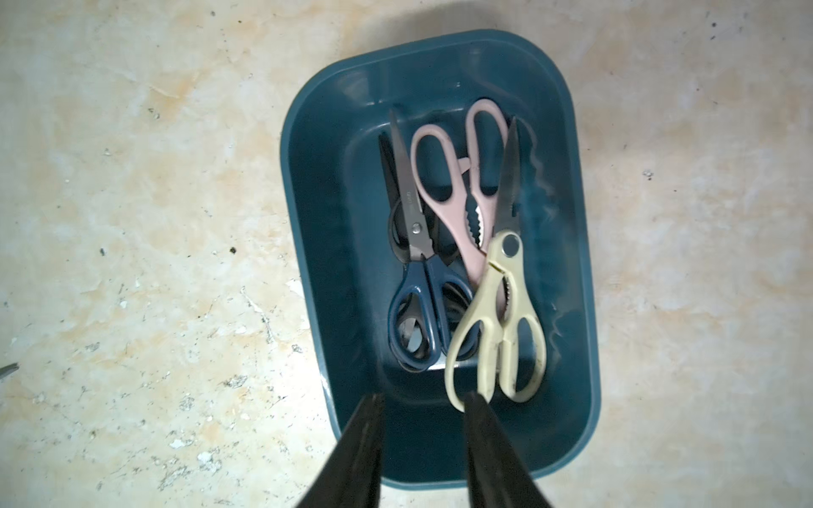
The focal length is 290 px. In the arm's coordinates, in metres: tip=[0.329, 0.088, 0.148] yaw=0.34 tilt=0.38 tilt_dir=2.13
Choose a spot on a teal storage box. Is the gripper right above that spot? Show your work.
Teal storage box: pixel (568, 246)
Spot straight below the gripper: (430, 312)
Gap right in the image: about 0.082 m
Gap up in the image: about 0.046 m
Image right, in the arm's axes = (cos(yaw), sin(yaw)) = (cos(0.34), sin(0.34)) = (0.943, 0.333)
Image up, in the arm's axes = (-sin(yaw), cos(yaw)) = (-0.333, 0.943)
Move = gap right * image right + gap up * image up = 0.082 * (0.943, 0.333) + 0.046 * (-0.333, 0.943) = (0.062, 0.071) m
Target = tip + move = (0.329, 0.088) + (0.062, 0.071) = (0.391, 0.159) m
Distance to move = sqrt(0.062^2 + 0.071^2) = 0.094 m
Lined up (within 0.02 m)? 0.094 >= 0.02, so no
